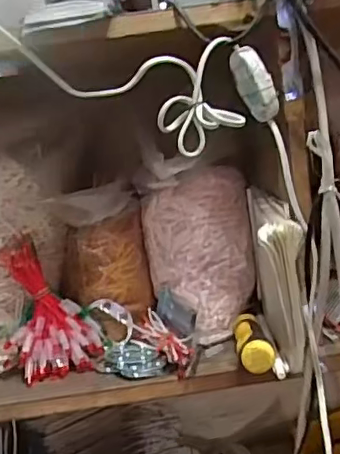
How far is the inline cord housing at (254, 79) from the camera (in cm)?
42.4
